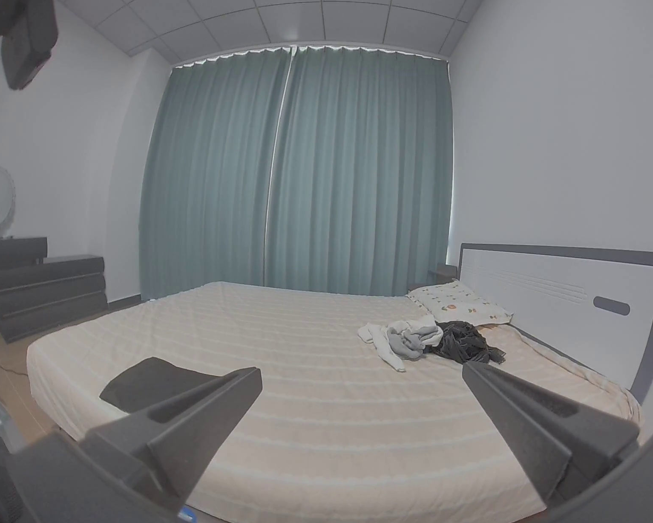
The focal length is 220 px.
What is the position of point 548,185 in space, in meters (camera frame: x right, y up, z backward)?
(1.016, 0.357, -0.679)

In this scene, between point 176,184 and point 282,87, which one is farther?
point 176,184

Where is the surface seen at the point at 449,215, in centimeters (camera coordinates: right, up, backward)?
(114.2, 43.7, -184.2)

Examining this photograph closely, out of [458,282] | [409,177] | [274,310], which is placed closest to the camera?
[274,310]

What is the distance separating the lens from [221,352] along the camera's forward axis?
710 mm

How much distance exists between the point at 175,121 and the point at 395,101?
2.399 meters

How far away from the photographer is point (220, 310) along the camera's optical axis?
3.637 feet

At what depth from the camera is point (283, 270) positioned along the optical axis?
6.707ft

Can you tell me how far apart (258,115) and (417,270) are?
2169 millimetres

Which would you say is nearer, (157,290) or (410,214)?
(410,214)

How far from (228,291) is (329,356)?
1.050 metres

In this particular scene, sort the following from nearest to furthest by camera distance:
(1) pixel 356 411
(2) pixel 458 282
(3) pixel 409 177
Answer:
(1) pixel 356 411, (2) pixel 458 282, (3) pixel 409 177

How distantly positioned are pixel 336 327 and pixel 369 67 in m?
2.443

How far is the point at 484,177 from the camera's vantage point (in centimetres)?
125.0

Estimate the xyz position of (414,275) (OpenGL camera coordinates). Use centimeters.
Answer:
(81.4, -13.0, -195.2)

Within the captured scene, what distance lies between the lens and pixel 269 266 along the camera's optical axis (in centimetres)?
205.3

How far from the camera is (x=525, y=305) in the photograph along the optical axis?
2.640 feet

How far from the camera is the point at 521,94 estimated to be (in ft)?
2.504

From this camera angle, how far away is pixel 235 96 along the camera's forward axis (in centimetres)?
193.1

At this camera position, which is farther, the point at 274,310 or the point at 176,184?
the point at 176,184

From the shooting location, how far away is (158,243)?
7.068ft

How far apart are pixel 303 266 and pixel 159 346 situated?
1.430 meters

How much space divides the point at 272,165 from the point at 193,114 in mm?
1218
